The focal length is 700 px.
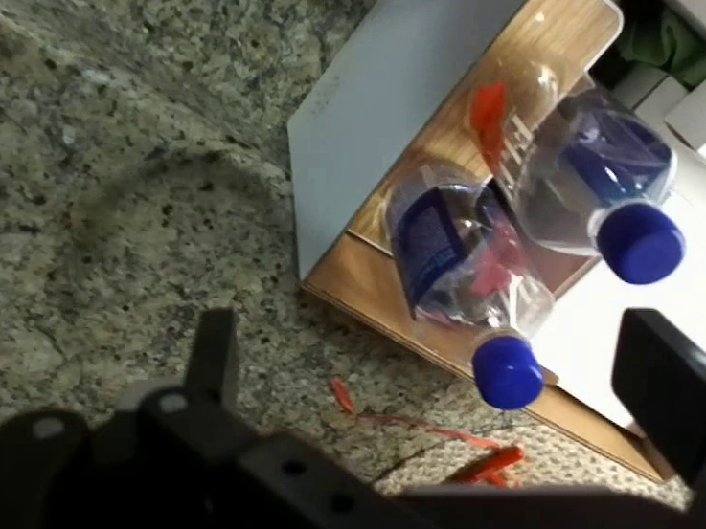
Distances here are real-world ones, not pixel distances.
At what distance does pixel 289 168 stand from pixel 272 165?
20 mm

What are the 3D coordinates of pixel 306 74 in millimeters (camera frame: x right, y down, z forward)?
(-40, -158, 583)

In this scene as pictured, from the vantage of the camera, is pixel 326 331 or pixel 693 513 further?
pixel 326 331

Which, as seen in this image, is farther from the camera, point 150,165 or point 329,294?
point 150,165

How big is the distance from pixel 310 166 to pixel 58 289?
0.733ft

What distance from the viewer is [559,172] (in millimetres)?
328

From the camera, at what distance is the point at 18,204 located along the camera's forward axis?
48.9cm

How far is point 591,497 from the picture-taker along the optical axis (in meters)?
0.10

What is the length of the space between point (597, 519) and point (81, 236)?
47.9cm

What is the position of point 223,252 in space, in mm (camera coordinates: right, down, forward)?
(-99, -10, 531)

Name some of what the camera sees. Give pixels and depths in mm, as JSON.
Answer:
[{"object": "bottle", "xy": [429, 244], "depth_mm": 380}, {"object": "box wall", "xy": [396, 105], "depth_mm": 394}]

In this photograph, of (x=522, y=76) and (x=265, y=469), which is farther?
(x=522, y=76)

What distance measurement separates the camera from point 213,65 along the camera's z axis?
56.9 cm

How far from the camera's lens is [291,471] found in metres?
0.09

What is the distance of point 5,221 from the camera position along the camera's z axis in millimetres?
494

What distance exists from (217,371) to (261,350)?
1.522ft

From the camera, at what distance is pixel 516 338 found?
1.078 ft

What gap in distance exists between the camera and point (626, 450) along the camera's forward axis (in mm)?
518
